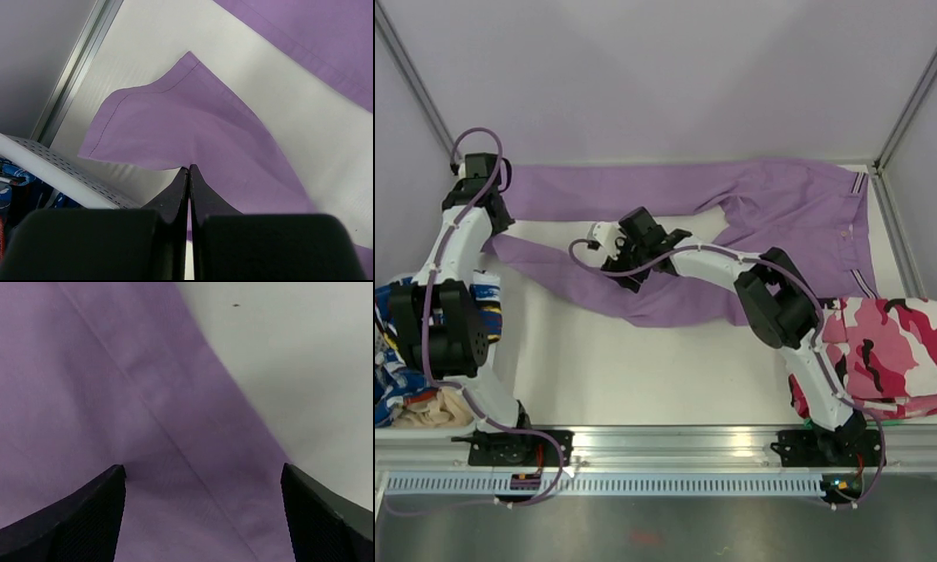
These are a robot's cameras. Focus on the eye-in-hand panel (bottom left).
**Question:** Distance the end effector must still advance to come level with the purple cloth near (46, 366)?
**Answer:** around 1.1 inches

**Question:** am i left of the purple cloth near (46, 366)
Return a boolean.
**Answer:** false

